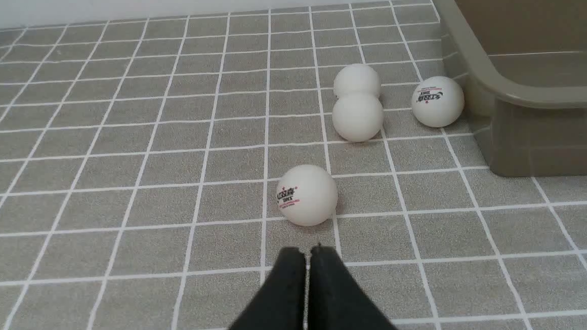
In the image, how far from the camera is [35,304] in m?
0.26

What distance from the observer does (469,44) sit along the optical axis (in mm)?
288

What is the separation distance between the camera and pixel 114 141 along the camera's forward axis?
36.6 centimetres

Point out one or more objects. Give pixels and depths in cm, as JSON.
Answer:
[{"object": "logo-printed ball", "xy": [307, 194], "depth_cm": 28.0}, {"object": "grey coffee tablecloth", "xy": [123, 170], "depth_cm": 34.1}]

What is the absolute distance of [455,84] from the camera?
14.20 inches

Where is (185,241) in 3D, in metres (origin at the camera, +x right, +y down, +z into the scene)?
(-0.068, 0.049, 0.291)

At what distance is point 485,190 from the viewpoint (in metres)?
0.32

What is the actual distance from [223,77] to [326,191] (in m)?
0.20

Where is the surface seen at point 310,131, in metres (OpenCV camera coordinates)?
(0.014, -0.027, 0.369)

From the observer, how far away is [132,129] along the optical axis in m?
0.38

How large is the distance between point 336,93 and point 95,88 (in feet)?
0.73

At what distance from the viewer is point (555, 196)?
0.31m

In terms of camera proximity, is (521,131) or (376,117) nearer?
(521,131)

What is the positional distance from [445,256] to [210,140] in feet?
0.64

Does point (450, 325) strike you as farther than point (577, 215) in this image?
No

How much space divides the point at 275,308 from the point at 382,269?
200mm

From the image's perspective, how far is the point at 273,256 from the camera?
0.28 meters

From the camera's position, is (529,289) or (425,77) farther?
(425,77)
